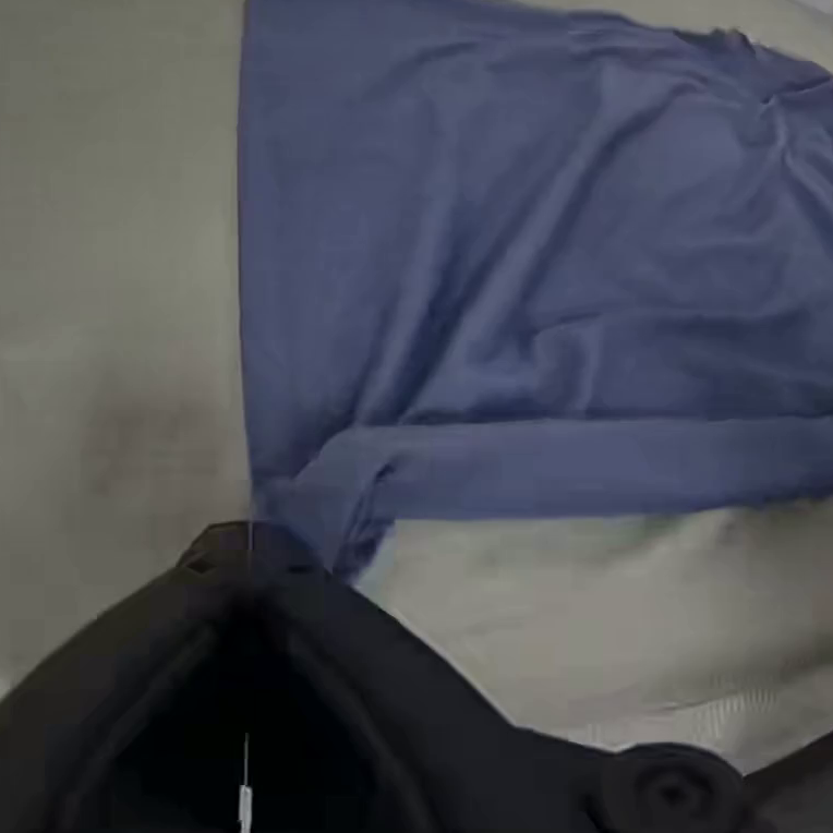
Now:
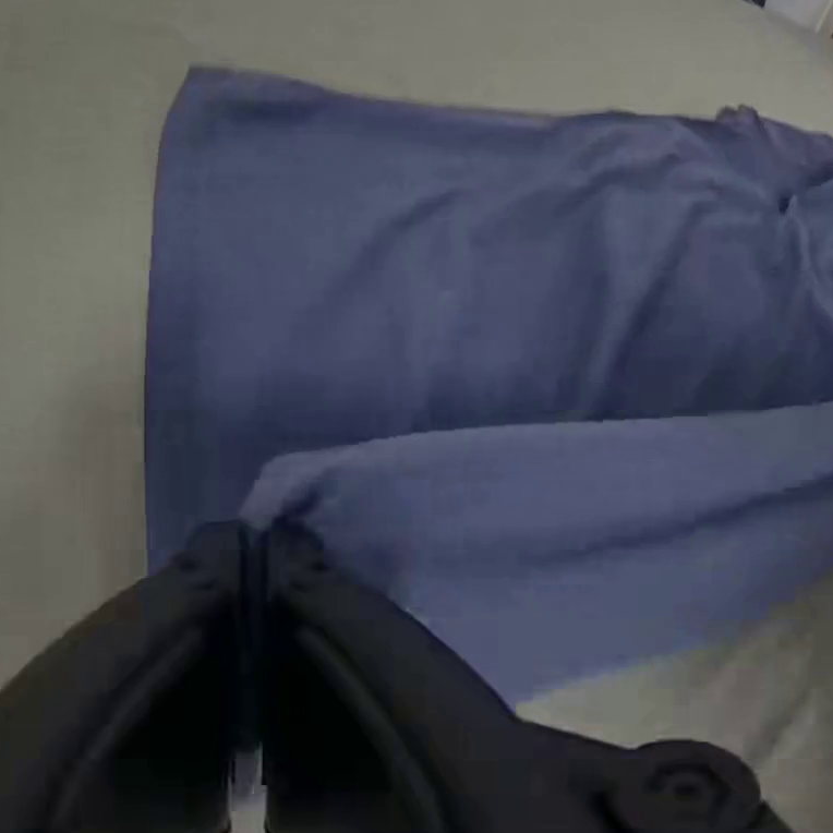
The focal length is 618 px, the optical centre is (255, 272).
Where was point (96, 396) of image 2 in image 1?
[204, 124]
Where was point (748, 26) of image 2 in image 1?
[763, 0]
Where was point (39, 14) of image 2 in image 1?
out of view
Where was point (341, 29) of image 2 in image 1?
out of view
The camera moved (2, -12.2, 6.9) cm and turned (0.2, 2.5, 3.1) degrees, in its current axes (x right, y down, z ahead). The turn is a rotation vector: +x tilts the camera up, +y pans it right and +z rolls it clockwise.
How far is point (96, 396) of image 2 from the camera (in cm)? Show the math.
In image 1: (204, 124)
Lens distortion: small
With the camera's turn undone = (204, 124) rotated by (-0.2, -2.5, -3.1) degrees = (169, 129)
Disparity in y = 129 − 396 = -267 px
Pixels from centre = 129 − 272 = -143 px
Depth = (focal length × move down − pixels from centre × move ahead) / disparity = (618 × (-12.2) − (-143) × 6.9) / (-267) = (-7539.6 − (-986.7)) / (-267) = -6552.9 / (-267) = 24.5 cm
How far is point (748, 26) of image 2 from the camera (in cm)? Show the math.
In image 1: (763, 0)
Lens distortion: too large to triangulate
Depth ≈ 75.0 cm
